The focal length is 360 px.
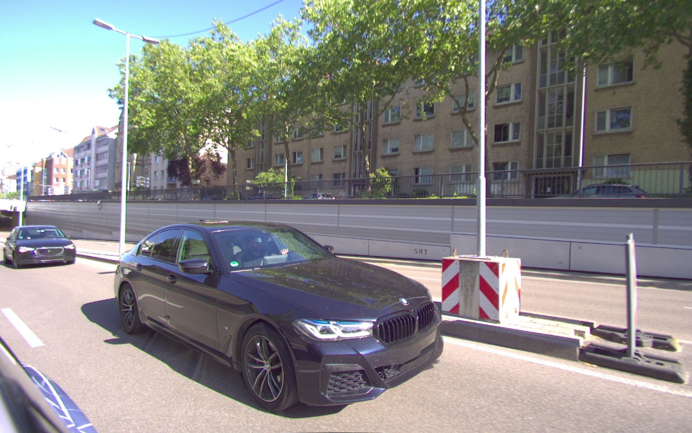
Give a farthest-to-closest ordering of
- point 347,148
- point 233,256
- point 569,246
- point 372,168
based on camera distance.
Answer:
1. point 347,148
2. point 372,168
3. point 569,246
4. point 233,256

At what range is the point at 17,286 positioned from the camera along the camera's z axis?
8716mm

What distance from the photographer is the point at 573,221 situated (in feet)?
37.4

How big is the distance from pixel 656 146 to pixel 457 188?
11915mm

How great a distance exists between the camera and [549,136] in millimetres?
25310

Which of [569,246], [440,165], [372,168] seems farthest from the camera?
[372,168]

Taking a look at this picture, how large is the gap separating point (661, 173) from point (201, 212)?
2951cm

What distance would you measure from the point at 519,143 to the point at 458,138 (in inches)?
184

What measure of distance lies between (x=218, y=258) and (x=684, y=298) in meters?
9.50

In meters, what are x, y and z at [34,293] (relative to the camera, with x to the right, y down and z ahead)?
(-6.54, 1.63, 7.67)

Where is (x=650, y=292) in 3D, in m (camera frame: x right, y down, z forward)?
(7.20, 1.76, 8.38)

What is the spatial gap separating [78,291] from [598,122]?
27.2m

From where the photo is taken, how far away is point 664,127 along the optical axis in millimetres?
20270

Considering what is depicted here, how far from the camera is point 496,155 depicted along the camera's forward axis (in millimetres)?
26377

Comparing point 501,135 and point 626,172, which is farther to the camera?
point 501,135

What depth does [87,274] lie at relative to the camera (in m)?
10.5

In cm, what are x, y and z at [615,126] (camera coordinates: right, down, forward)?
(1682, -529, 2200)

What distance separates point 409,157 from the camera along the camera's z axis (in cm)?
3127

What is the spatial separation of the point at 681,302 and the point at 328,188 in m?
32.0

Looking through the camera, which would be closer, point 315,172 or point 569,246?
point 569,246

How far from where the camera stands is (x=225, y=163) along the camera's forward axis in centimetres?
6090

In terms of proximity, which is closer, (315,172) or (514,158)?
(514,158)

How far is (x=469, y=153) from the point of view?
1092 inches
